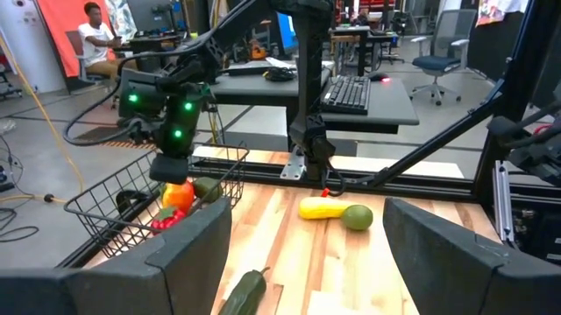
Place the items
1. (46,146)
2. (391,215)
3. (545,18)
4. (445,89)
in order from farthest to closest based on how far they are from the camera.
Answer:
(445,89) > (46,146) > (545,18) > (391,215)

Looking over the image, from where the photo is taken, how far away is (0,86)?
14.243 feet

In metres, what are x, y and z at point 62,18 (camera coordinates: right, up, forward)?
(-3.435, 2.209, 4.377)

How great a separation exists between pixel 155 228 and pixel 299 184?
0.333 metres

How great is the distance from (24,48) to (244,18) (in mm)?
5831

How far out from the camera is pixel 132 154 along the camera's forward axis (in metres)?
2.890

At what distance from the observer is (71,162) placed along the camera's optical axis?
261.8 cm

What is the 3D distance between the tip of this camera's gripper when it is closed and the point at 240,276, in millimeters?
405

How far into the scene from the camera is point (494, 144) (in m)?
0.542

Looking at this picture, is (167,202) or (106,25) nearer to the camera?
(167,202)

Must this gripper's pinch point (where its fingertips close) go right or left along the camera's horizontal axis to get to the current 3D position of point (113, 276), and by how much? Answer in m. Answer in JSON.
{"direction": "left", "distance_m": 0.036}

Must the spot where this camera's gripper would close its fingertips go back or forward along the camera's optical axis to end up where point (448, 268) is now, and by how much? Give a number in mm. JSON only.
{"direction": "back", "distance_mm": 39}

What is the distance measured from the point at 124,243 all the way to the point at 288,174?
37.7cm

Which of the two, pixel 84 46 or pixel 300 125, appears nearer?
pixel 300 125

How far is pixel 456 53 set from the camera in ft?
12.093

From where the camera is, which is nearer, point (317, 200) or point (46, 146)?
point (317, 200)

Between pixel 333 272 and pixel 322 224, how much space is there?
119 millimetres

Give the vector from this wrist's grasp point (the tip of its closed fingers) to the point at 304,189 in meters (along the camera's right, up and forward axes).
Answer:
(0.042, -0.052, 0.578)

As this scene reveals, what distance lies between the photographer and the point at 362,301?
0.417 m

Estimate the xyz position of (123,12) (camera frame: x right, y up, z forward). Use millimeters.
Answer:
(-2276, 2104, 3997)

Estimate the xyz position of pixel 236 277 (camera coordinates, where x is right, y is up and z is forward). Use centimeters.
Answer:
(-7.7, -19.4, 46.5)

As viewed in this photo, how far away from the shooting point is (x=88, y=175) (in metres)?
2.549

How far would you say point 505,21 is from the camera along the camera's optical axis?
12.023 feet

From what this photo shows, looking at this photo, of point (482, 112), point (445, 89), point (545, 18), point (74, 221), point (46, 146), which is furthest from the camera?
point (445, 89)

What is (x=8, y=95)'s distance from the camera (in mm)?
4610

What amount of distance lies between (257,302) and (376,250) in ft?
0.750

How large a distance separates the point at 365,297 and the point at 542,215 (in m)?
0.442
